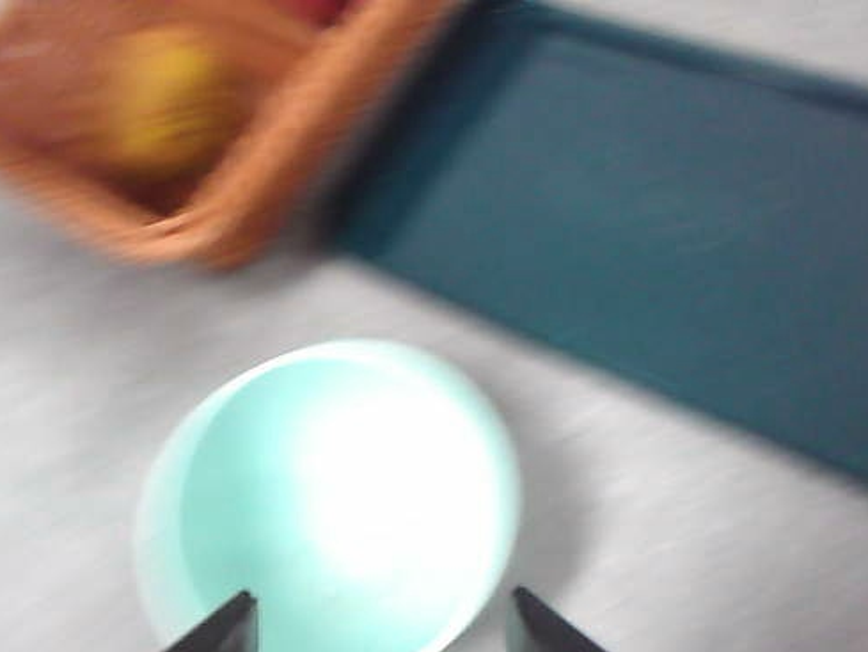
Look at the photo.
- Up or down, in the image from the gripper's camera, to point the fingers at the wicker basket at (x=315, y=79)? Tell me briefly.
- Up, in the image.
- For alignment with the wicker basket, what lateral step should the arm take? Report lengths in centimetres. Tell me briefly.
- Something like 2.6 cm to the left.
- Would moving the gripper 49 cm in its pointing direction leave it still before the wicker basket? Answer yes or no.
- No.
